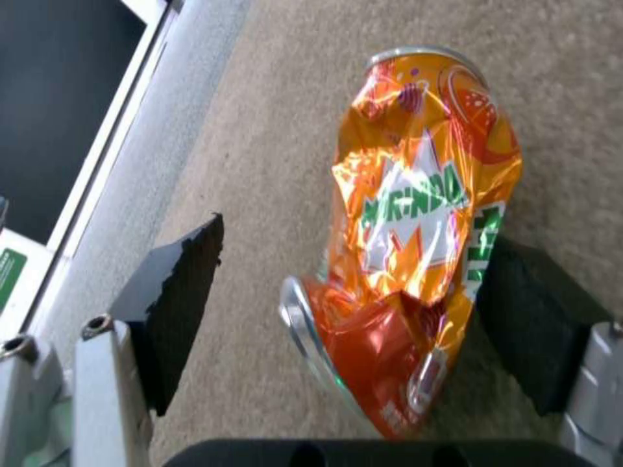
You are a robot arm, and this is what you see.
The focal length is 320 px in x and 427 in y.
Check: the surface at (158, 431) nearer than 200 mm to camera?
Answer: No
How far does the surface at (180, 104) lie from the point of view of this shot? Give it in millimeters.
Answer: It's about 857 mm away.
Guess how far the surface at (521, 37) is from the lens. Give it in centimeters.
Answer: Somewhere near 14.1 cm.
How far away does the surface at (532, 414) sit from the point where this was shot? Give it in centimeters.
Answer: 9.6 cm from the camera.
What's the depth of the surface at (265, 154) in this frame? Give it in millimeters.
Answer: Approximately 315 mm.
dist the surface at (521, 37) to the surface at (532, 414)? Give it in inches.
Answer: They're about 4.8 in apart.
